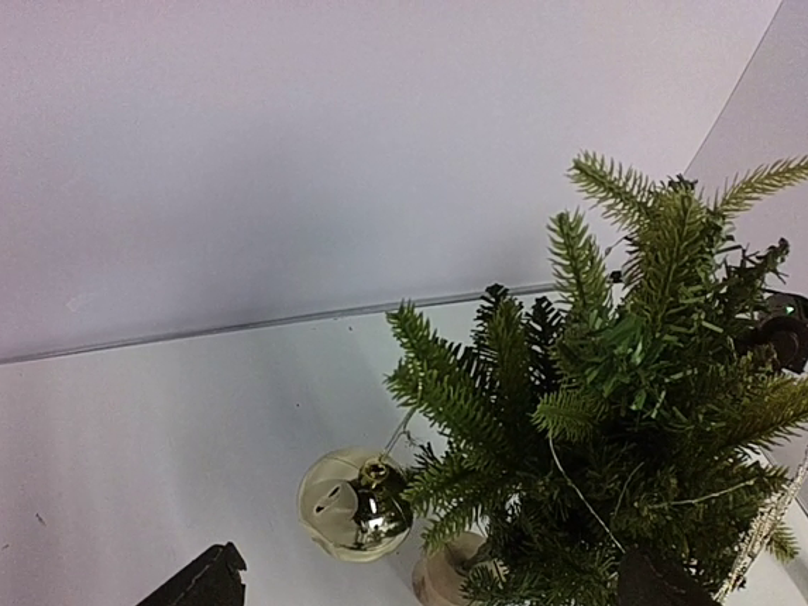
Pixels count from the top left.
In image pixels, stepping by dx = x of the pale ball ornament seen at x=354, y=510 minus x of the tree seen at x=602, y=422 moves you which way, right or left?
Left
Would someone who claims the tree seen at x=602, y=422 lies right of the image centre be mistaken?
No
